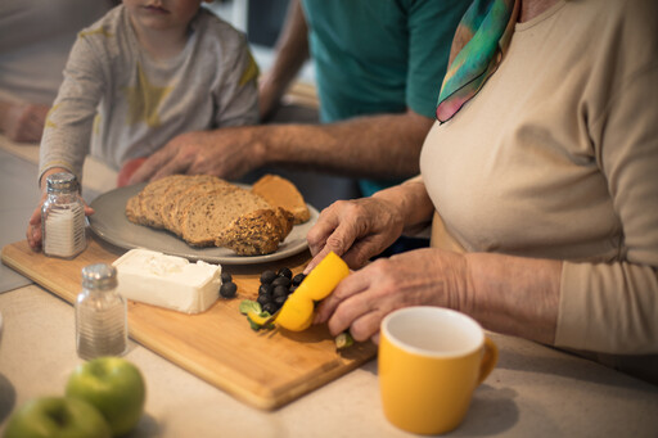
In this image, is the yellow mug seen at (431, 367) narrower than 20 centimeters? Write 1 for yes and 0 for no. 1
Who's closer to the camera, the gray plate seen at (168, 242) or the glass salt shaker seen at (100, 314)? the glass salt shaker
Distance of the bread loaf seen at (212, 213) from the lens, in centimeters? 118.4 centimeters
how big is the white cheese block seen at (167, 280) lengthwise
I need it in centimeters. 10.5 centimeters
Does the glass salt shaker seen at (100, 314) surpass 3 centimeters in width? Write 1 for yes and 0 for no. 1
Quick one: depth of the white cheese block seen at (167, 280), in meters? 1.010 meters
